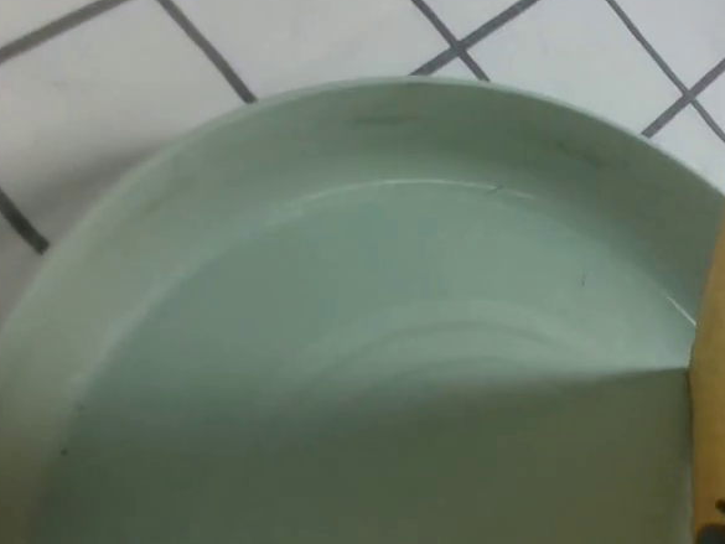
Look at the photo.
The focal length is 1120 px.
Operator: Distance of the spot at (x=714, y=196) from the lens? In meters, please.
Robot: 0.244 meters
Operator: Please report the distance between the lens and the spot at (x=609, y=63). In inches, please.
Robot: 11.1 inches
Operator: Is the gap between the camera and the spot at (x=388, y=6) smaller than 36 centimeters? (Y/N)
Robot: Y
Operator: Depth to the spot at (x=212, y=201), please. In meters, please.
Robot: 0.205 meters
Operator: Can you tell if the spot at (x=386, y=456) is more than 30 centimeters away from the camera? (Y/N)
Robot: N
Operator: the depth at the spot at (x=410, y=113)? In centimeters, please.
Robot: 21.9 centimeters
